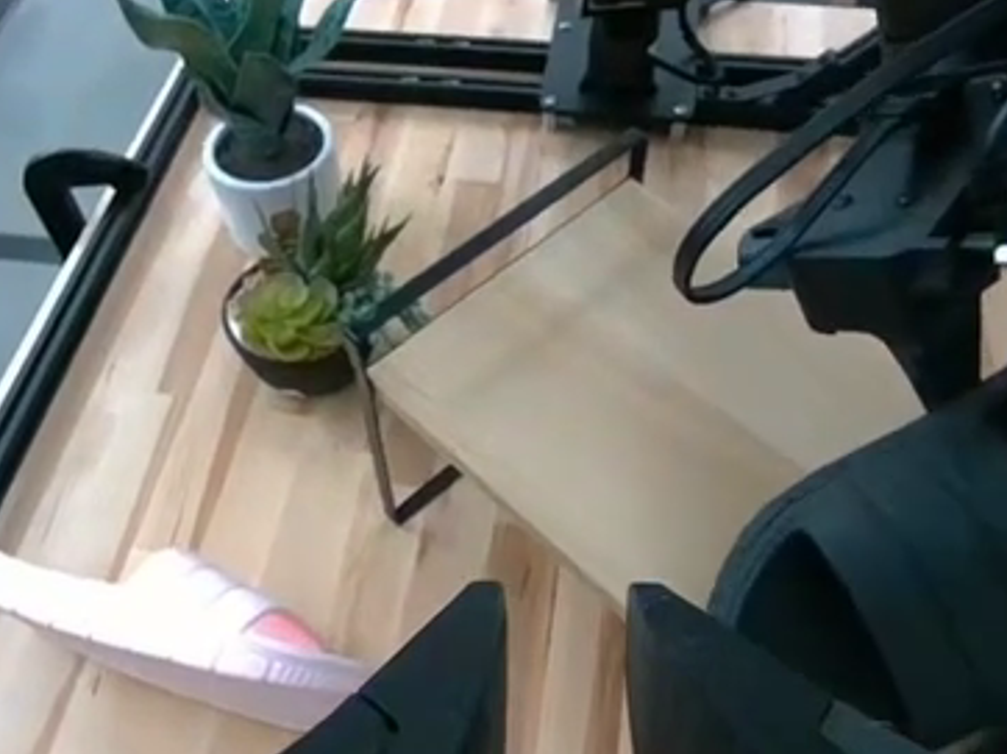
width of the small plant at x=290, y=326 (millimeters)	60
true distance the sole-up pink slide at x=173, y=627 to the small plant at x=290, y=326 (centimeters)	21
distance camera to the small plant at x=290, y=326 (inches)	22
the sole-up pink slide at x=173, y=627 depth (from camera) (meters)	0.43
